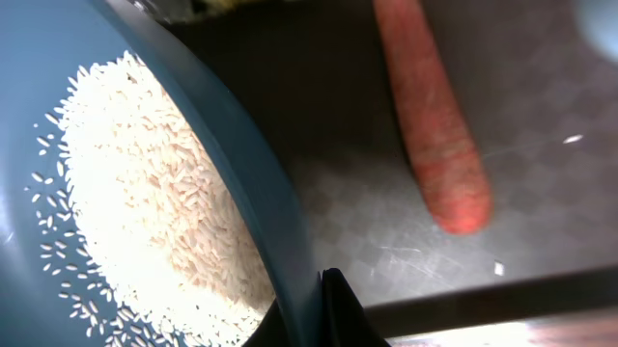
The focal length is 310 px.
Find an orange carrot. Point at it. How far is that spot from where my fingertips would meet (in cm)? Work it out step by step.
Where the fingertips would meet: pixel (308, 285), depth ≈ 9.5 cm
Orange carrot: pixel (431, 125), depth ≈ 13.1 cm
Forward = object depth − fingertip depth = 13.1 − 9.5 = 3.6 cm
Right of the fingertips ≈ 5.1 cm
Down from the fingertips ≈ -5.4 cm
Total distance = √(forward² + right² + down²) = √(3.6² + 5.1² + (-5.4)²) = 8.3 cm
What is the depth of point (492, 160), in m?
0.149
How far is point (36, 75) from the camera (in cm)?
12.0
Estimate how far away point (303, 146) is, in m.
0.172
